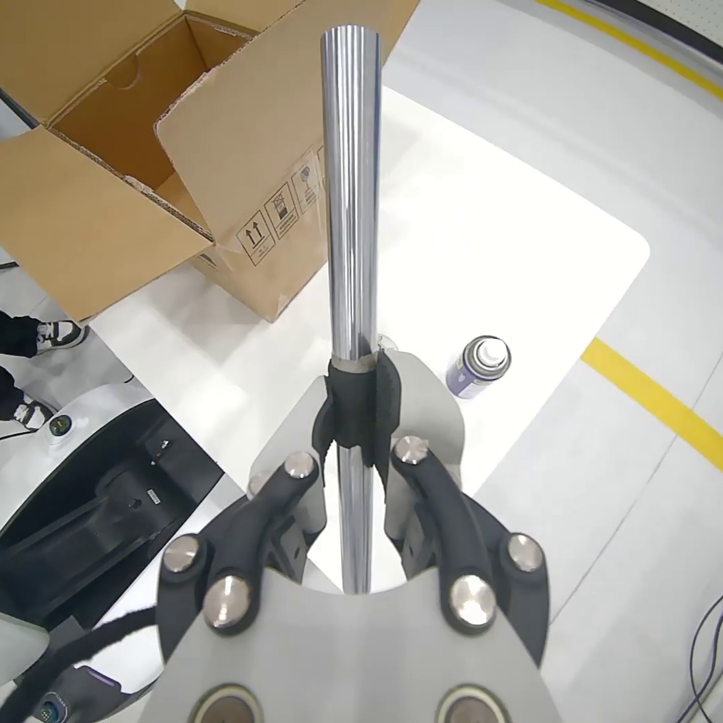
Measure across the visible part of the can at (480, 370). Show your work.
True size ~ 4.4 cm
Edge pixels: (464, 348), (490, 383)
Size in the image = sqrt((490 - 464)**2 + (383 - 348)**2) = 44 px
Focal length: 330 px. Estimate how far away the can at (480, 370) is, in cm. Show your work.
Depth = focal length * true size / size in the image = 330 * 4.4 / 44 = 33.0 cm
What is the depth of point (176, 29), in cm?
38.1
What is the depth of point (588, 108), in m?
1.36
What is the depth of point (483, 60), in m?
1.47
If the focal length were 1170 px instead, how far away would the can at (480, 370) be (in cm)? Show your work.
Depth = focal length * true size / size in the image = 1170 * 4.4 / 44 = 117.0 cm
